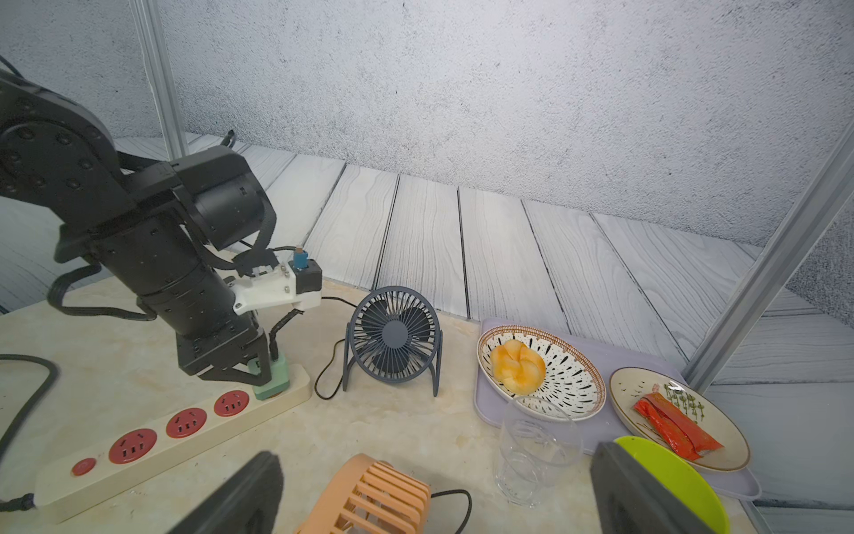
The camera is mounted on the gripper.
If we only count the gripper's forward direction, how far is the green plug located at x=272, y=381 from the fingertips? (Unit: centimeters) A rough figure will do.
21 cm.
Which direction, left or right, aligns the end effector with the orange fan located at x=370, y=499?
Left.
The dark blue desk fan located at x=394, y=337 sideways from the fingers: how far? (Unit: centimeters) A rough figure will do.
Left by 4 cm.
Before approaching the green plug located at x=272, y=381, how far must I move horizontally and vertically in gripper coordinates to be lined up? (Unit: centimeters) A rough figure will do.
Left by 19 cm and down by 17 cm.
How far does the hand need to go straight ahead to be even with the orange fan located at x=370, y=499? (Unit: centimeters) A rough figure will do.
5 cm.
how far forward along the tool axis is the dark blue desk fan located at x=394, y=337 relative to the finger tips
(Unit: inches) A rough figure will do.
11 in.
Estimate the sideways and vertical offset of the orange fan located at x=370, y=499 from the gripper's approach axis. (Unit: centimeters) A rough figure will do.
Left by 4 cm and down by 12 cm.
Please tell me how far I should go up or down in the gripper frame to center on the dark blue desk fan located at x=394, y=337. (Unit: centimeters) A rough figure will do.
Down by 16 cm.
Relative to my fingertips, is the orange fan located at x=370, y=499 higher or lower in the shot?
Lower.
